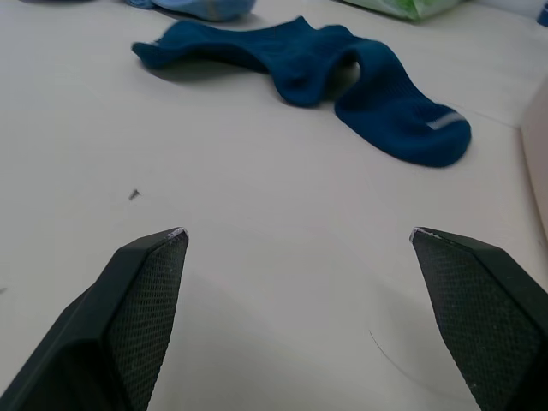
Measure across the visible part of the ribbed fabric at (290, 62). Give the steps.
Physical span: about 23.1 cm
Opposite edges: (178, 22), (469, 128)
Span in pixels = sqrt((469 - 178)^2 + (128 - 22)^2) = 310 px
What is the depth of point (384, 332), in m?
0.117
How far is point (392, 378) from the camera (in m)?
0.106
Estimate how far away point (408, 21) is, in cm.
41.8
